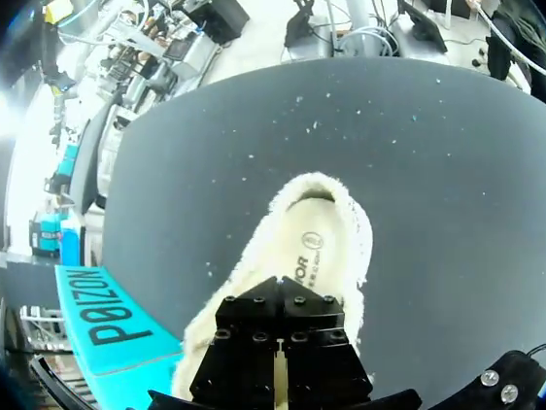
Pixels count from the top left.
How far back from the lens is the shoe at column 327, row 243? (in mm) About 124 millimeters.
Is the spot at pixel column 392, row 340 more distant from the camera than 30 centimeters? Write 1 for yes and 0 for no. 0
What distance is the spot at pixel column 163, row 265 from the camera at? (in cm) About 25.7 centimeters.
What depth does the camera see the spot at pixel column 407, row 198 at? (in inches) About 5.4 inches.
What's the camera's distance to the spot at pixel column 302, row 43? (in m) About 0.744 meters.
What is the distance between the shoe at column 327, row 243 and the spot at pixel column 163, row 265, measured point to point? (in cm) About 24.2 centimeters.
